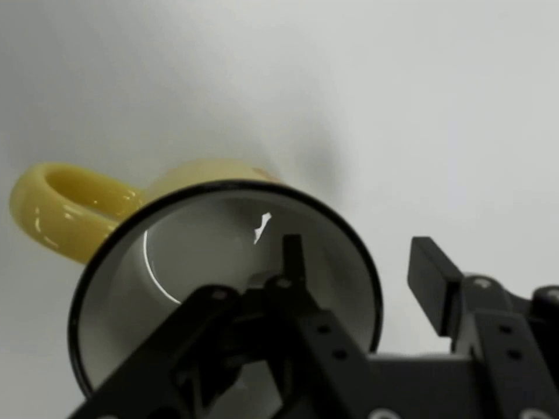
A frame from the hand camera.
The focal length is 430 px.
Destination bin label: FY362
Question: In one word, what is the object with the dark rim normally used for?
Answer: Drinking

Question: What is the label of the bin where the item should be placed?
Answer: Bin FY362

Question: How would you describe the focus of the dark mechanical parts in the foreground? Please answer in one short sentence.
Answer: The dark mechanical parts in the foreground appear somewhat blurred.

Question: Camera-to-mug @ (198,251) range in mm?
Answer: 194 mm

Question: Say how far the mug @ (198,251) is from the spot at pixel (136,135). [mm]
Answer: 57 mm

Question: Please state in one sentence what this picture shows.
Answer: The picture shows a yellow mug with a dark rim and a pale interior on a plain white surface, partly covered by the black fingers of a gripper.

